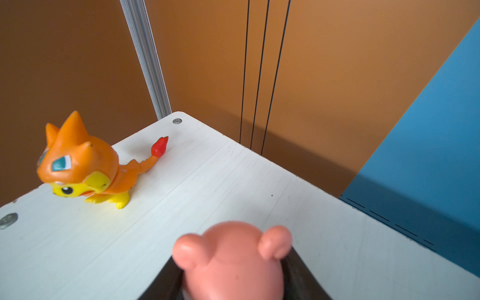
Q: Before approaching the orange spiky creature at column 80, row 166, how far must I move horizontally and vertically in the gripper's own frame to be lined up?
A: left: 9.0 centimetres; up: 3.2 centimetres
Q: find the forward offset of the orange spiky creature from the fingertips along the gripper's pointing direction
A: around 2.3 centimetres
